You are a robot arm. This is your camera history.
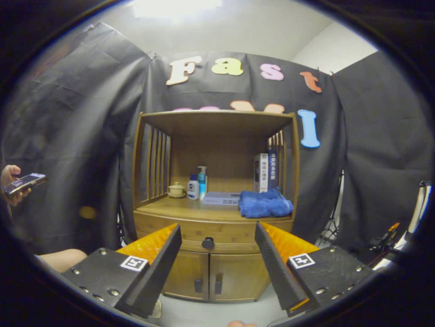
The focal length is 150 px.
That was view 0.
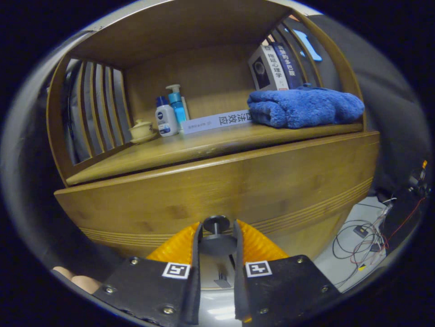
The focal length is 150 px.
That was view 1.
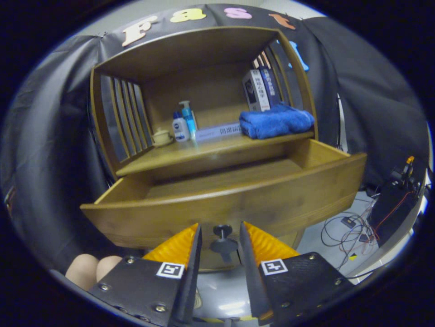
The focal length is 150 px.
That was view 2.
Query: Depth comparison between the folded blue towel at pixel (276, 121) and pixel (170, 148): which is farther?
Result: pixel (170, 148)
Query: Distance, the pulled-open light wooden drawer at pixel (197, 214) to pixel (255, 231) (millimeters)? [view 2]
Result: 83
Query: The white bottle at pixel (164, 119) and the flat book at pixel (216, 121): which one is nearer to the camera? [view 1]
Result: flat book
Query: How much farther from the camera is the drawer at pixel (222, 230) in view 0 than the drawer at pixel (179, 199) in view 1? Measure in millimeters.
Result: 265
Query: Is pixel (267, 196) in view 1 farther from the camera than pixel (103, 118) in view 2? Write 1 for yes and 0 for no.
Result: 0
